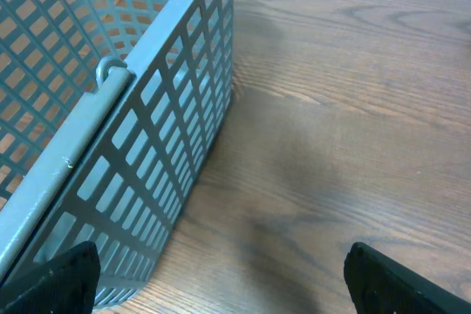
How far are the pincers' tips from the basket located at 89,157? Answer in centimeters.
7
